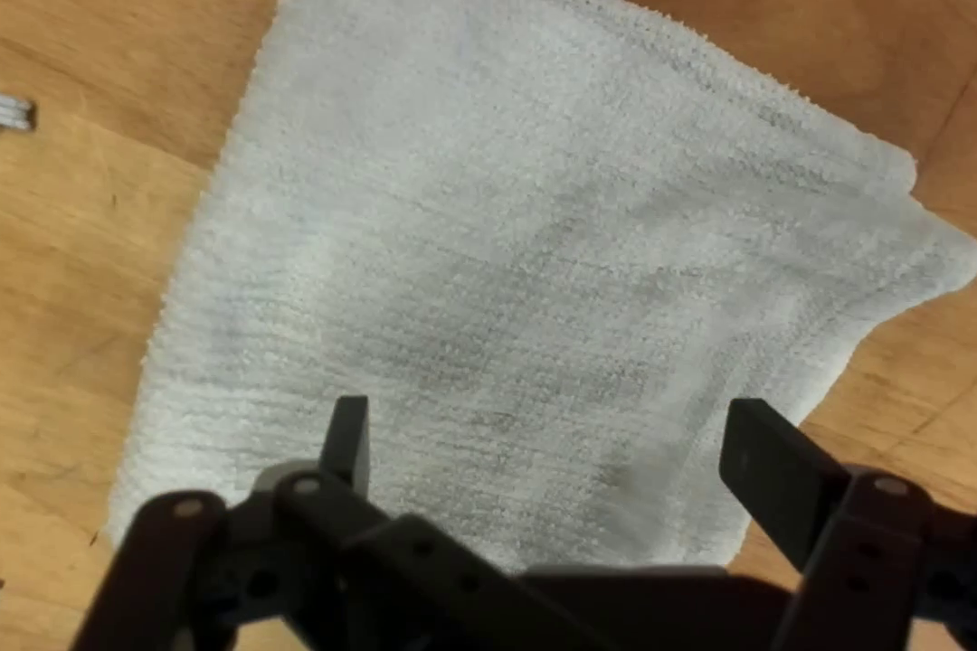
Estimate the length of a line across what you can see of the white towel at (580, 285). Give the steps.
Physical size ≈ 20.7 cm
Endpoints: (180, 256), (904, 309)
Size in pixels = √((904 - 180)² + (309 - 256)²) = 726 px
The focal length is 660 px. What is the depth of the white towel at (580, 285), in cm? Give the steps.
Distance = focal length × physical size / size in pixels = 660 × 20.7 / 726 = 18.8 cm
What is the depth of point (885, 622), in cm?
7.6
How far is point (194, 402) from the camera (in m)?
0.192
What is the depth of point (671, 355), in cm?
20.9
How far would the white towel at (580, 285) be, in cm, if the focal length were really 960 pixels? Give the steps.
Distance = focal length × physical size / size in pixels = 960 × 20.7 / 726 = 27.4 cm
